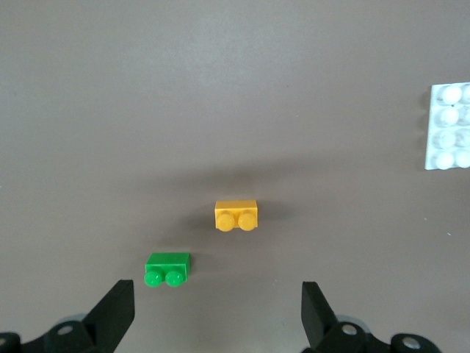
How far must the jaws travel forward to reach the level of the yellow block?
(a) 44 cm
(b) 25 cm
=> b
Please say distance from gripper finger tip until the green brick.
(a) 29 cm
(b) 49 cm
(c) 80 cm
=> a
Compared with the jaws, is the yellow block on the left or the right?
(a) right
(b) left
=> a
